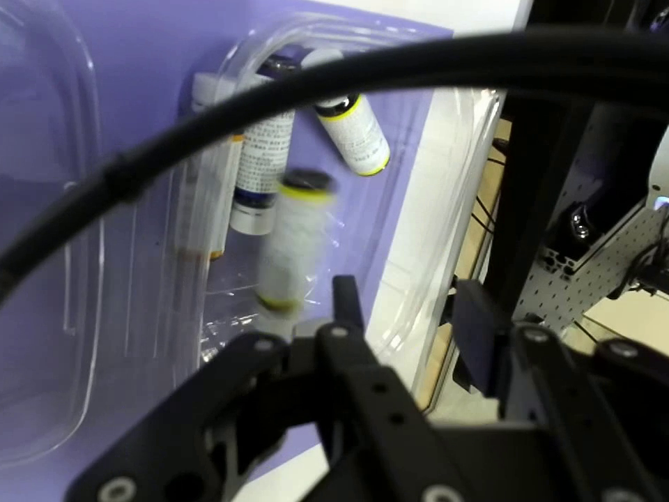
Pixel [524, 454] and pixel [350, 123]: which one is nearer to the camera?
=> Pixel [524, 454] sits closer.
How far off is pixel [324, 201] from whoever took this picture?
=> 9.6 inches from the camera.
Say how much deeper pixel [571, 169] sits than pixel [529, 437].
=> by 13.8 inches
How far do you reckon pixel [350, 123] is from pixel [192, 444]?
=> 6.9 inches or so.
